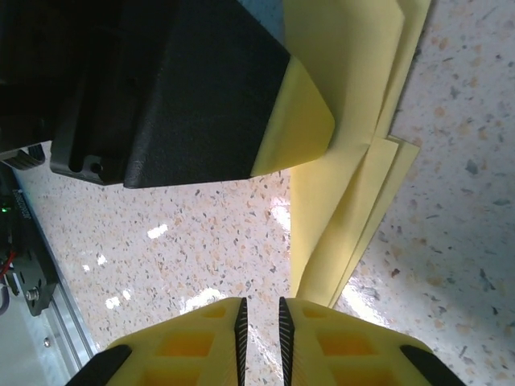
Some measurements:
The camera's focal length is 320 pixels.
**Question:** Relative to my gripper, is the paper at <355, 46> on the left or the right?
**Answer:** right

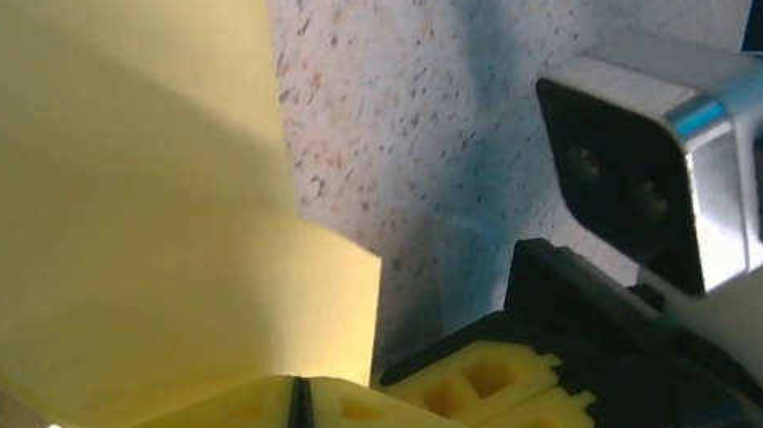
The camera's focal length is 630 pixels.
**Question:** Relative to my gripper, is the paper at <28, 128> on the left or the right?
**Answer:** left

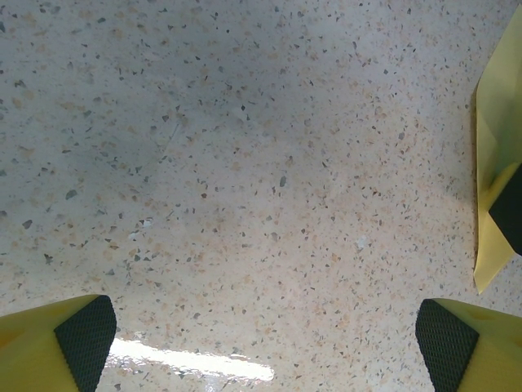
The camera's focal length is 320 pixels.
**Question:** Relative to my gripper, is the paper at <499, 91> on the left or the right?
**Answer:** right

